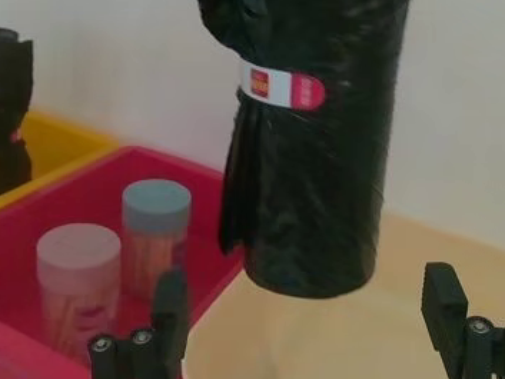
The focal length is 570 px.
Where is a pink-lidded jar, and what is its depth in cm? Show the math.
Pixel: (76, 253)
Opposite edges: (42, 293), (119, 293)
Size in pixels = 119 - 42 = 77 px
Physical size ≈ 4.6 cm
Distance from the camera = focal length * physical size / size in pixels = 570 * 4.6 / 77 = 34.1 cm
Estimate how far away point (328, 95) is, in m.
0.153
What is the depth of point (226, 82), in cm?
48.9
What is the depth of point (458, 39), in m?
0.406
